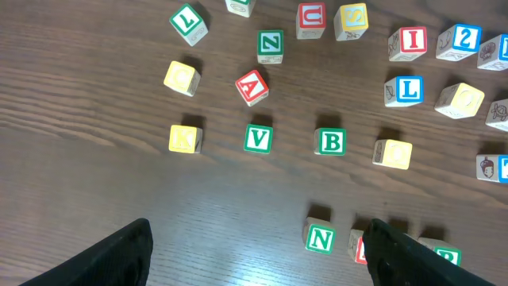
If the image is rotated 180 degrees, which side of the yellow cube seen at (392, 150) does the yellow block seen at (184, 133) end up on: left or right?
Right.
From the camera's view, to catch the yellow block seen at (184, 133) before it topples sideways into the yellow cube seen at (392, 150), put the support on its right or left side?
Right.
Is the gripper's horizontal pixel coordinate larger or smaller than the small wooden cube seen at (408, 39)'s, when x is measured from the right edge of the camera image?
Larger.
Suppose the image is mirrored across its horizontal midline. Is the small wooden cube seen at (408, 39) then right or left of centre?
Right.
